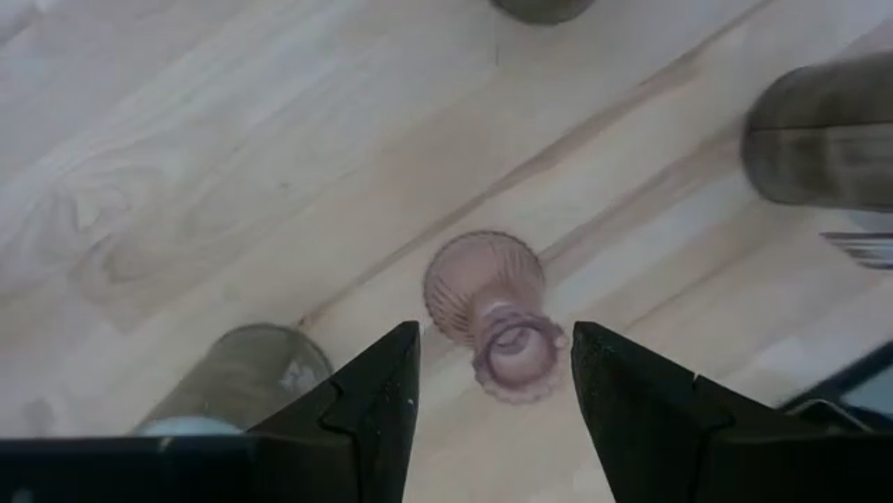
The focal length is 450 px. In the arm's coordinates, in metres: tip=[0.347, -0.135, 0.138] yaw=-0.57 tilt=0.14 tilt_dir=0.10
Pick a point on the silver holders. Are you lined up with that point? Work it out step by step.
Silver holders: at (237, 376)
Spot straight below the gripper: (439, 223)
Offset right in the image: about -0.096 m
Offset up in the image: about -0.054 m
Image right, in the arm's axes = (cos(yaw), sin(yaw)) = (cos(-0.57), sin(-0.57)) = (0.842, -0.540)
Image up, in the arm's axes = (-sin(yaw), cos(yaw)) = (0.540, 0.842)
Move = offset right * image right + offset up * image up = -0.096 * (0.842, -0.540) + (-0.054) * (0.540, 0.842) = (-0.110, 0.006) m
Goal = tip + move = (0.347, -0.135) + (-0.110, 0.006) = (0.237, -0.129) m
Distance to move = sqrt((-0.110)^2 + 0.006^2) = 0.110 m
Lined up (within 0.02 m)? 0.110 >= 0.02, so no
